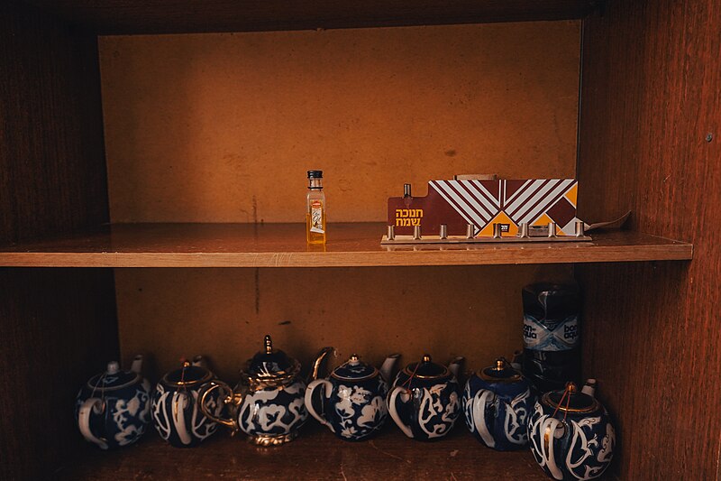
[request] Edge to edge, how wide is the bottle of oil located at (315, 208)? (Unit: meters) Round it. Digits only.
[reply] 0.03
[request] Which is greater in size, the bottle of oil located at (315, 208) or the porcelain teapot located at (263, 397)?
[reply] porcelain teapot
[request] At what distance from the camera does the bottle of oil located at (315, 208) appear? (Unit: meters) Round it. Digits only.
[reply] 0.97
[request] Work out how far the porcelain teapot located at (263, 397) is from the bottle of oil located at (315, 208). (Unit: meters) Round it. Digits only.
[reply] 0.35
